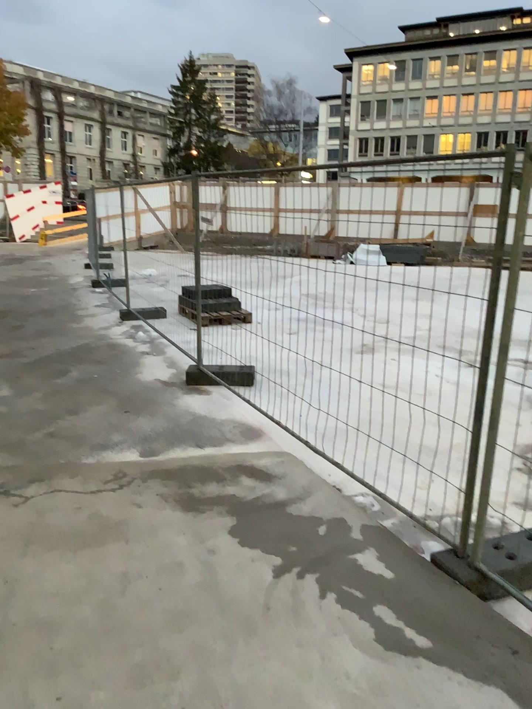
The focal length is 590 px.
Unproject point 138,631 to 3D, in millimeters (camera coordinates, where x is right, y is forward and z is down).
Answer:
(-487, 2270, 1099)

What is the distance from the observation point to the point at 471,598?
8.18 ft

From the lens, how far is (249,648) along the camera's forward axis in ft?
7.18

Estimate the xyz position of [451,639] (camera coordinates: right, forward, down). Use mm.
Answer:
(709, 2234, 1113)

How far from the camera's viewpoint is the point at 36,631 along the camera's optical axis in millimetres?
2258

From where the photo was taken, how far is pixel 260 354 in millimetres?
4582

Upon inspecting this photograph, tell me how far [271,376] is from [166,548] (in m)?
1.81

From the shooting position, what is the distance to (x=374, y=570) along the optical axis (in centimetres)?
270

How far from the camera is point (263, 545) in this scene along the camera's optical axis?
9.62 ft

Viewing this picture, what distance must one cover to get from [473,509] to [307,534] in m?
0.85

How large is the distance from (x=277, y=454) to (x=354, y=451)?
0.70 meters

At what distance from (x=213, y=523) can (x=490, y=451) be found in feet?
4.82

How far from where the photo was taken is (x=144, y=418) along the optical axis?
4754 millimetres

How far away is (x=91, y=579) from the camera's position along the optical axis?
8.58ft

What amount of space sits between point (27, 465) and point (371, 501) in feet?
7.32

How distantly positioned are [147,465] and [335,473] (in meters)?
1.23

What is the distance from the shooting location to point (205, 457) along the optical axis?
403cm

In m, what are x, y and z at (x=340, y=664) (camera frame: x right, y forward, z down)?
(0.27, 2.10, 1.14)
